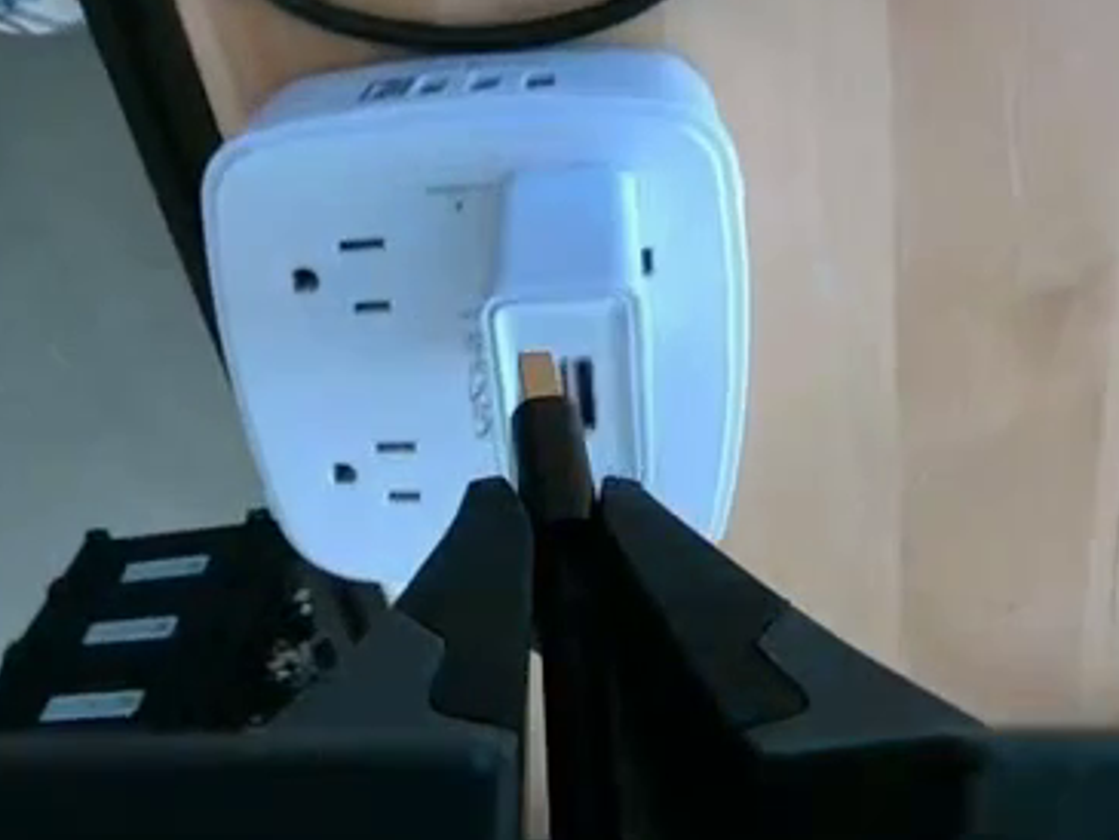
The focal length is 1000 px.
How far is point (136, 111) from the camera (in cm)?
22.0
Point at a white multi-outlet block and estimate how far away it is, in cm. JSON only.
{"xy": [473, 206], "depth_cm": 17.9}
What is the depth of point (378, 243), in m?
0.185
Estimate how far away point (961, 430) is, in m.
0.238
